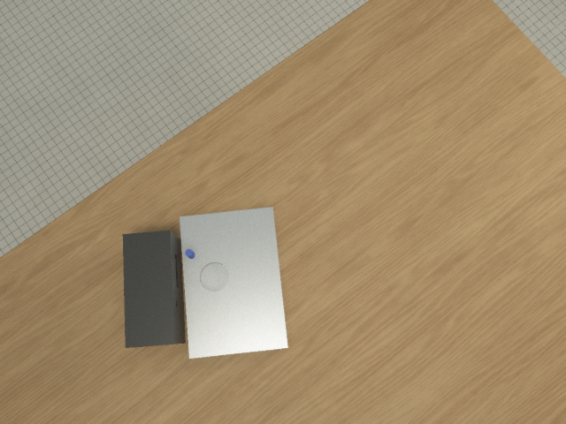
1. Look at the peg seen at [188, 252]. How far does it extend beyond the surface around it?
24 millimetres
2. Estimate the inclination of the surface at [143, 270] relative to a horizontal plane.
0 deg
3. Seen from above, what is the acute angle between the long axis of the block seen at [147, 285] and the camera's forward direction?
5 deg
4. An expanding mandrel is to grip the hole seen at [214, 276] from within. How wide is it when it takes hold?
41 millimetres
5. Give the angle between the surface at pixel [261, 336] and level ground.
0 deg
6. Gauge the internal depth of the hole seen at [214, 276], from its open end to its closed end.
11 millimetres
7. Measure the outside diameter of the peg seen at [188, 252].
10 millimetres
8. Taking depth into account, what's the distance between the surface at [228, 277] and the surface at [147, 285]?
119 millimetres
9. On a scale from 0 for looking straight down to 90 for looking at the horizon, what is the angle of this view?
13 deg
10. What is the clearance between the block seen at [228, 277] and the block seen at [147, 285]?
5 millimetres
